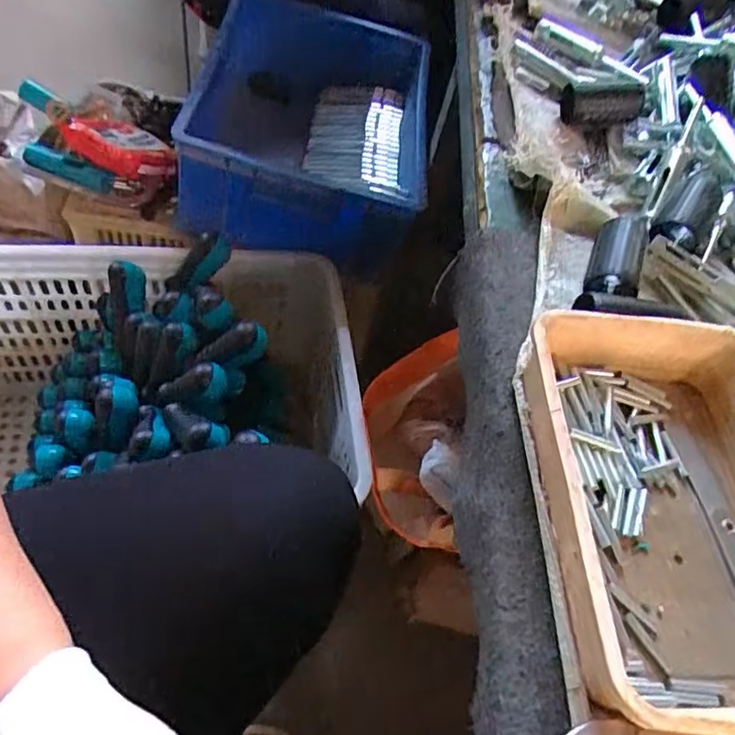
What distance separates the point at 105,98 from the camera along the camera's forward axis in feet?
2.787

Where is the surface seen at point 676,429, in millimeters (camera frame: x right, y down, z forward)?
(182, 36, 353)

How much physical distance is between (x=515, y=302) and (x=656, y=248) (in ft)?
0.382

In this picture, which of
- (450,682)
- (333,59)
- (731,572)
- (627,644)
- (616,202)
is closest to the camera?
(627,644)

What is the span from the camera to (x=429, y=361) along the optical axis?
26.11 inches

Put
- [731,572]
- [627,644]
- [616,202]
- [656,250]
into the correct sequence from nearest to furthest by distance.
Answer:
[627,644] → [731,572] → [656,250] → [616,202]

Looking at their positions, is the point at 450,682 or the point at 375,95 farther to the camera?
the point at 375,95

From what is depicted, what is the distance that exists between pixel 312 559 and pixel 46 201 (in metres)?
0.649

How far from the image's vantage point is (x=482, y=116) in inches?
20.67

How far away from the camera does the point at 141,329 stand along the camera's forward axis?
2.335ft

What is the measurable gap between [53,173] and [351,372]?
0.505 m

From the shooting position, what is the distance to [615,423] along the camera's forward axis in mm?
338

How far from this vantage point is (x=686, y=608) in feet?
0.965

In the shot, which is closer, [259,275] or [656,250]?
[656,250]

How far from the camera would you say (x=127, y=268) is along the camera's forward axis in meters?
0.766

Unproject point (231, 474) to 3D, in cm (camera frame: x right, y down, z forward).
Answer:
(-11.4, 8.9, 50.0)

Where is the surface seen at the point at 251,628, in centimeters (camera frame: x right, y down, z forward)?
(-10.3, 23.3, 53.6)

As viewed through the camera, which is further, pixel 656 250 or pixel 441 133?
pixel 441 133

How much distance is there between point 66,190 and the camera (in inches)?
32.42

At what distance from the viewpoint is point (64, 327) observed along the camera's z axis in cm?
84.4

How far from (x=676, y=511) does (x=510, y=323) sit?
0.144 meters

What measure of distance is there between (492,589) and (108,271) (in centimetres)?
64.6

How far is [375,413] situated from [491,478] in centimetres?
35.7
